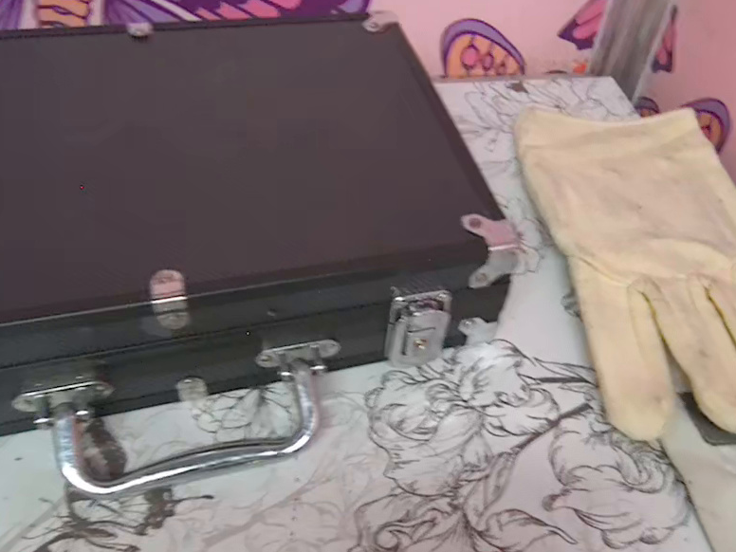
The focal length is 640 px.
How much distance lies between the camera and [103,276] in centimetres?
26.0

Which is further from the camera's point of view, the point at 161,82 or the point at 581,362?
the point at 161,82

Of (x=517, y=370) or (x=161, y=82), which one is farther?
(x=161, y=82)

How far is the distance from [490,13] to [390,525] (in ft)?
1.277

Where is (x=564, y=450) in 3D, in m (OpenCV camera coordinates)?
(0.091, 0.075, 0.281)

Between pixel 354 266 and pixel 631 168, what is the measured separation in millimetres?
235

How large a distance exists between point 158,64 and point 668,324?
0.291 m

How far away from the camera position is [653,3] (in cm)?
49.7

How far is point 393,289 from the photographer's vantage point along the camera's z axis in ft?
0.911

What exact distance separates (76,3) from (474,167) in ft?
0.993

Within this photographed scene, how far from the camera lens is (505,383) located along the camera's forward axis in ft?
1.003

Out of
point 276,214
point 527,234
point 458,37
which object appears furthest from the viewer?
point 458,37

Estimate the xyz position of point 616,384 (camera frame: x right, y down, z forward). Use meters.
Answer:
(0.117, 0.048, 0.287)

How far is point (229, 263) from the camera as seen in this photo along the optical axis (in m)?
0.268

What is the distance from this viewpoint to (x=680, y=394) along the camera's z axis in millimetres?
296

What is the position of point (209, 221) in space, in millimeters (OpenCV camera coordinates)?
(-66, -20, 284)

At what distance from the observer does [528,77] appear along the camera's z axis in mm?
503

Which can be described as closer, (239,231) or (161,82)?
(239,231)

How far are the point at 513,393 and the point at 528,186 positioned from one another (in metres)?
0.143

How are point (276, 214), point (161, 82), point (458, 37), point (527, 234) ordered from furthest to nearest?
point (458, 37), point (527, 234), point (161, 82), point (276, 214)

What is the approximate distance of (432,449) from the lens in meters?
0.279

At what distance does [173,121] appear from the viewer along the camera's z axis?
0.330m

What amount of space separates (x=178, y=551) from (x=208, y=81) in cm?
22.3
